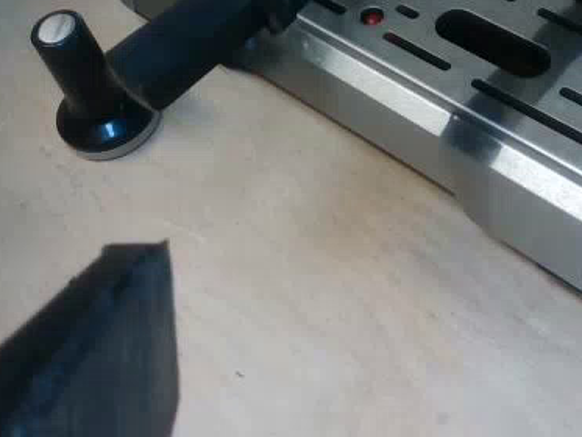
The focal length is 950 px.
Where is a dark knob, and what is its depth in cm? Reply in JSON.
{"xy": [102, 120], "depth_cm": 46.4}
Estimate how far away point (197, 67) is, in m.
0.29
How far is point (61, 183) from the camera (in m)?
0.47
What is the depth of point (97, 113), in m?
0.46
